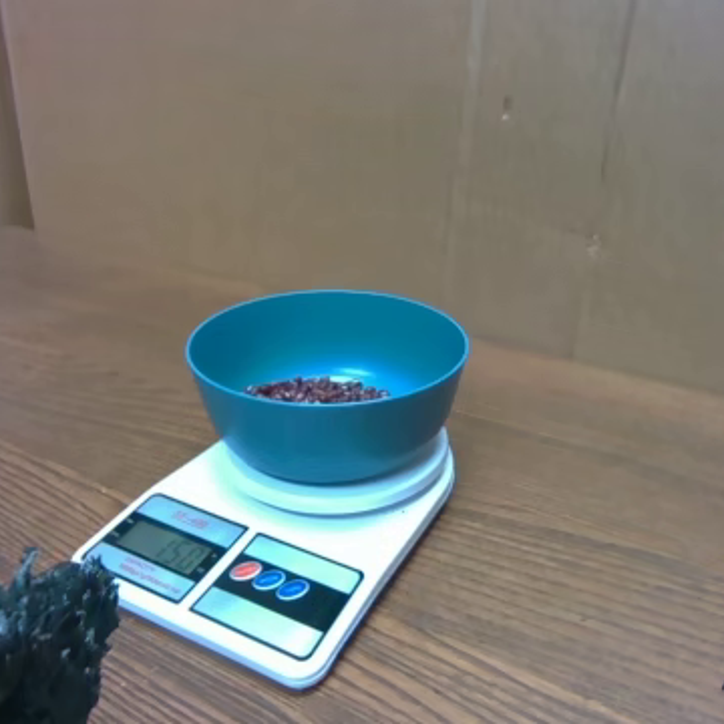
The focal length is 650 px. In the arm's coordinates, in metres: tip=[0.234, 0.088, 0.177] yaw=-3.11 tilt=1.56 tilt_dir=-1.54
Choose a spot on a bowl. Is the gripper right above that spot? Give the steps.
Bowl: at (371, 338)
Spot straight below the gripper: below the image
Gap right in the image ~ -0.041 m
Gap up in the image ~ 0.362 m
Image right, in the arm's axes = (cos(yaw), sin(yaw)) = (cos(-3.11), sin(-3.11)) = (-1.000, -0.032)
Image up, in the arm's axes = (-sin(yaw), cos(yaw)) = (0.032, -1.000)
Move = gap right * image right + gap up * image up = -0.041 * (-1.000, -0.032) + 0.362 * (0.032, -1.000) = (0.053, -0.361) m
New position = tip + move = (0.234, 0.088) + (0.053, -0.361) = (0.287, -0.273) m
Length of the move = sqrt(0.053**2 + (-0.361)**2) = 0.365 m
Lined up (within 0.02 m)? 0.365 >= 0.02, so no
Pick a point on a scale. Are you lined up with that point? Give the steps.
Scale: at (250, 560)
Spot straight below the gripper: below the image
Gap right in the image ~ -0.085 m
Gap up in the image ~ 0.190 m
Image right, in the arm's axes = (cos(yaw), sin(yaw)) = (cos(-3.11), sin(-3.11)) = (-1.000, -0.032)
Image up, in the arm's axes = (-sin(yaw), cos(yaw)) = (0.032, -1.000)
Move = gap right * image right + gap up * image up = -0.085 * (-1.000, -0.032) + 0.190 * (0.032, -1.000) = (0.091, -0.187) m
New position = tip + move = (0.234, 0.088) + (0.091, -0.187) = (0.325, -0.099) m
Length of the move = sqrt(0.091**2 + (-0.187)**2) = 0.208 m
Lined up (within 0.02 m)? 0.208 >= 0.02, so no
